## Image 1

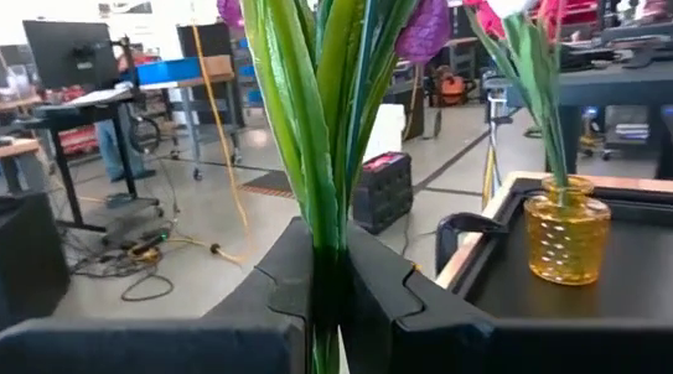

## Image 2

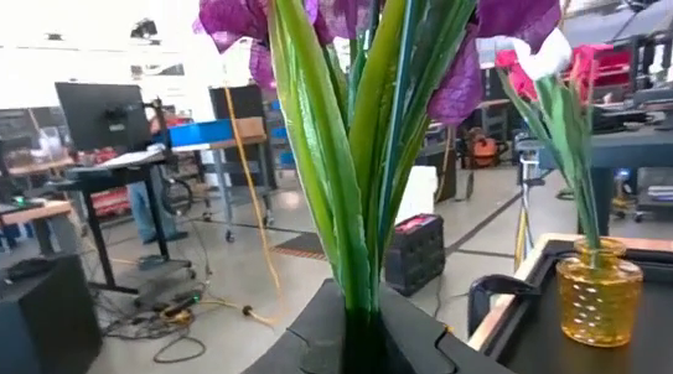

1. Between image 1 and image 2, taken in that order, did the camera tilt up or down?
up
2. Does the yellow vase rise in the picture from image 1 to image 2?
no
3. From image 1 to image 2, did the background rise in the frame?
no
